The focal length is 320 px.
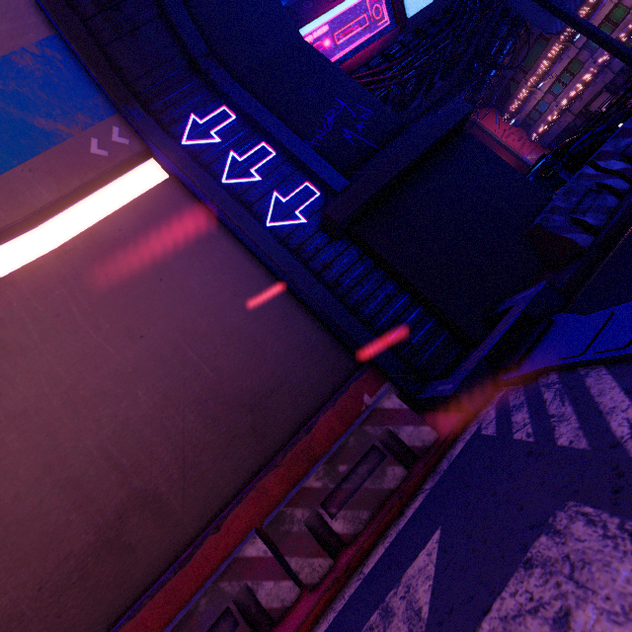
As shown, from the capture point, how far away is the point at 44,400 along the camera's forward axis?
571 centimetres

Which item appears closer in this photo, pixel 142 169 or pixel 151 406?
pixel 151 406

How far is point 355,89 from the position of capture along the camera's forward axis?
8047 mm

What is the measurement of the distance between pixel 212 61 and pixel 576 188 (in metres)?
8.38

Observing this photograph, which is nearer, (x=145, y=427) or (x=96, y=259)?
(x=145, y=427)

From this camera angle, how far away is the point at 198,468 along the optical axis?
5.71m

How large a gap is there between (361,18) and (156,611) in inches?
616

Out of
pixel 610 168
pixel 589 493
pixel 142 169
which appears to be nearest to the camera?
pixel 589 493

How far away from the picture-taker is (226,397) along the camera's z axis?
618 centimetres

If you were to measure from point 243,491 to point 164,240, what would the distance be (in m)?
5.43

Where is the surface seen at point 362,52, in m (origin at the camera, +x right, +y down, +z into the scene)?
(1.59, -8.91, 10.70)

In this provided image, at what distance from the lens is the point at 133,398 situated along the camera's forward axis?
19.5ft

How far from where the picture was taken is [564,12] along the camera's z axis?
8.26 m

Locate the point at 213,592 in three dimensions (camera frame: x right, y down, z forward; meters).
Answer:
(-1.26, 3.41, 3.88)

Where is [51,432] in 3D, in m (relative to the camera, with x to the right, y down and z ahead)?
(-4.64, 2.04, 5.55)

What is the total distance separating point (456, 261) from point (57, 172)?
863 centimetres

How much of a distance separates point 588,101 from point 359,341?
5021 centimetres

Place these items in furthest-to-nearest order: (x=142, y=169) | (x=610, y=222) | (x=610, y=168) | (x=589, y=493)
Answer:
(x=142, y=169) → (x=610, y=168) → (x=610, y=222) → (x=589, y=493)

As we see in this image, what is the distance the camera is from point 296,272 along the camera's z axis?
627 cm

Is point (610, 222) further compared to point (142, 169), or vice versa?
point (142, 169)

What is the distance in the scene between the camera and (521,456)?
296 cm

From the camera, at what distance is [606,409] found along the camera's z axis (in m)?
2.60

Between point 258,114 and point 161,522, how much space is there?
847cm
